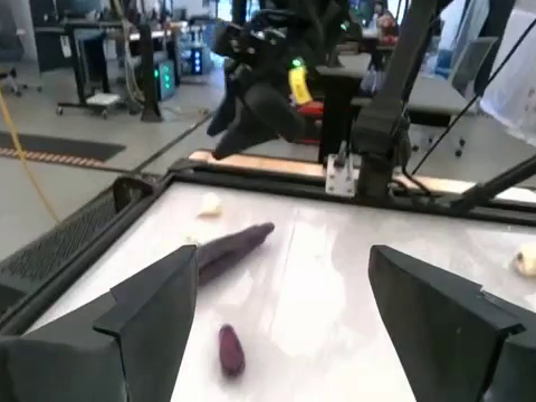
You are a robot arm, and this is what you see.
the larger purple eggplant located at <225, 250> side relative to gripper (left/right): Left.
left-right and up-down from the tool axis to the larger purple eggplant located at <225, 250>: Left by 4.7 centimeters; down by 14.9 centimeters.
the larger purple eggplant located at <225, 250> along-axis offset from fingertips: 30.2 centimeters.
